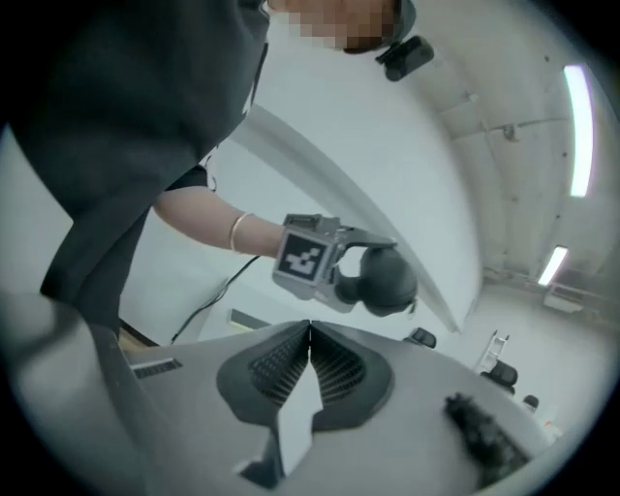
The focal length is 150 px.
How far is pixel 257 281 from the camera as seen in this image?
73.8 cm

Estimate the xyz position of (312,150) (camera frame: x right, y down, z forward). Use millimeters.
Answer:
(-1, -492, 659)

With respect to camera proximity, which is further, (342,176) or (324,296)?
(342,176)

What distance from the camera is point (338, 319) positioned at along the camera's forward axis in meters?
0.951

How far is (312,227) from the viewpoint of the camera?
0.229 metres

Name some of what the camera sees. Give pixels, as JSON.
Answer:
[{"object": "case", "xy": [387, 282]}]

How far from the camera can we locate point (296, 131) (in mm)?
563

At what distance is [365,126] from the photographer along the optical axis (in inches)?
25.22

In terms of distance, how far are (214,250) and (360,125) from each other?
1.012m

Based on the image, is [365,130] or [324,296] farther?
[365,130]

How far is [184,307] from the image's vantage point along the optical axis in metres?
0.604

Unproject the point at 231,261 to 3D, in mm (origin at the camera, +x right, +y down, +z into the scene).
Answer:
(-415, 67, 688)

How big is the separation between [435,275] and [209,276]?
163.2cm

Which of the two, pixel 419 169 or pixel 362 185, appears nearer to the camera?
pixel 362 185

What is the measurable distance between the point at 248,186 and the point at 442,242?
1.486 m

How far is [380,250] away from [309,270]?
0.415 feet

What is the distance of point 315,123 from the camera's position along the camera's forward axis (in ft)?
1.839

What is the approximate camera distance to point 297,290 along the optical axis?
0.617ft
